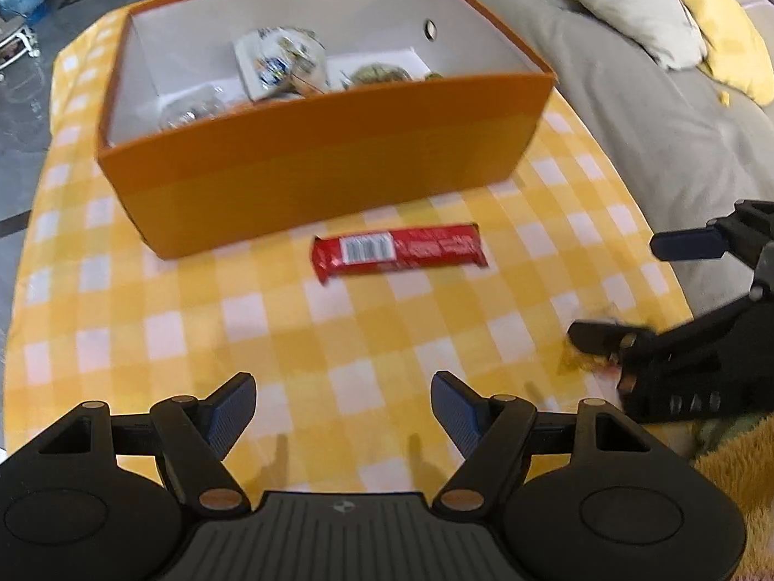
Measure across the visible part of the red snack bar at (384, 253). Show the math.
Physical size ≈ 11.8 cm
Opposite edges: (311, 261), (481, 243)
Size in pixels = √((481 - 311)² + (261 - 243)²) = 171 px
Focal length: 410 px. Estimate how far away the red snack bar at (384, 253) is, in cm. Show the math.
Distance = focal length · physical size / size in pixels = 410 · 11.8 / 171 = 28.3 cm
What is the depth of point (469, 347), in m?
0.26
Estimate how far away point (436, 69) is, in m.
0.38
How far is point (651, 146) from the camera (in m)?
0.43
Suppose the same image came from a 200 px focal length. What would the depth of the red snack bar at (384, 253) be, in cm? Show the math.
Distance = focal length · physical size / size in pixels = 200 · 11.8 / 171 = 13.8 cm
